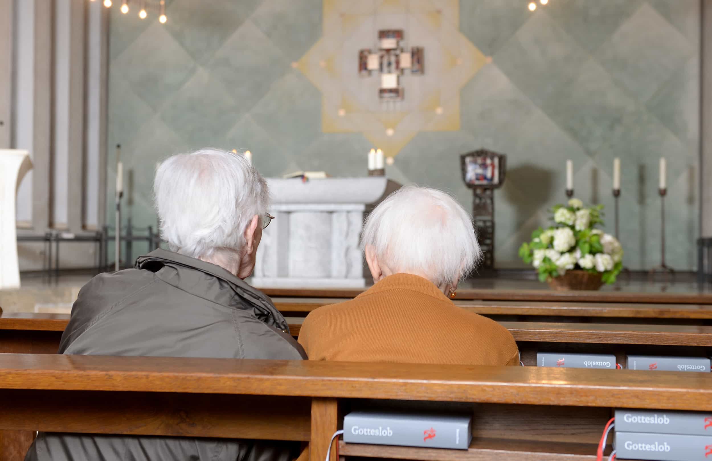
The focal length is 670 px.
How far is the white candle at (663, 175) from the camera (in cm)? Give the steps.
Edges: (662, 157), (662, 189)
Physical size ≈ 32.6 cm
Size in pixels = 189 - 157 = 32 px
Distance from the camera = focal length · physical size / size in pixels = 670 · 32.6 / 32 = 682.6 cm
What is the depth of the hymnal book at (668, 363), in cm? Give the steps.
Edges: (626, 362), (710, 364)
Physical size ≈ 20.9 cm
Size in pixels = √((710 - 626)² + (364 - 362)²) = 84 px
Distance from the camera = focal length · physical size / size in pixels = 670 · 20.9 / 84 = 166.7 cm
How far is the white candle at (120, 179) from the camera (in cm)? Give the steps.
Edges: (119, 161), (119, 193)
Physical size ≈ 31.0 cm
Size in pixels = 193 - 161 = 32 px
Distance from the camera = focal length · physical size / size in pixels = 670 · 31.0 / 32 = 649.1 cm
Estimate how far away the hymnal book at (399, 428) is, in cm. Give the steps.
Edges: (343, 426), (471, 433)
Physical size ≈ 19.2 cm
Size in pixels = √((471 - 343)² + (433 - 426)²) = 128 px
Distance from the camera = focal length · physical size / size in pixels = 670 · 19.2 / 128 = 100.5 cm
